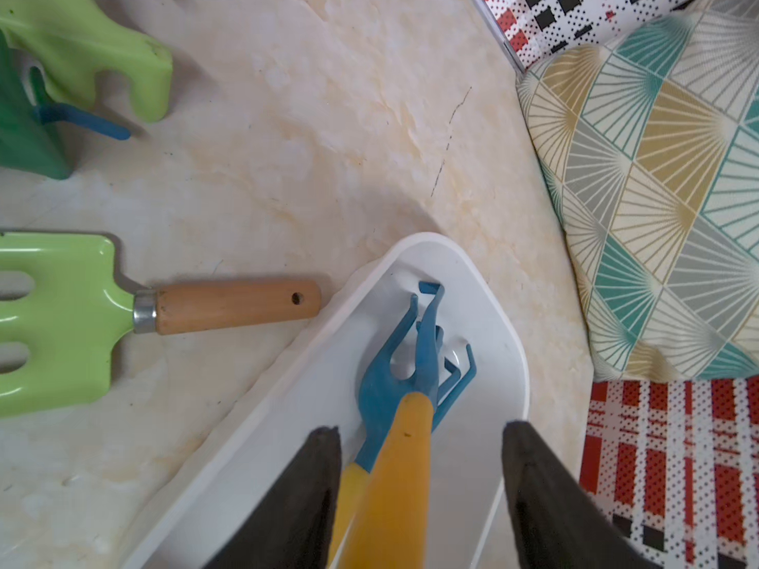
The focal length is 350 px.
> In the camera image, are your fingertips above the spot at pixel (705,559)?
Yes.
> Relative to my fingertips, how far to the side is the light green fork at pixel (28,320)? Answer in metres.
0.166 metres left.
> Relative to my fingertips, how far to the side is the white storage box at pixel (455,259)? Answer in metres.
0.024 metres right.
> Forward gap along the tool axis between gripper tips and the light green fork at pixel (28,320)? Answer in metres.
Roughly 0.055 metres.
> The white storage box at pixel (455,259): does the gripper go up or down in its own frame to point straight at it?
Down.
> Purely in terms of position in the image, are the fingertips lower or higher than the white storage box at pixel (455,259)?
Lower.
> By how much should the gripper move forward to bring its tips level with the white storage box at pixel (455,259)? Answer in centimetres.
Roughly 14.9 centimetres.
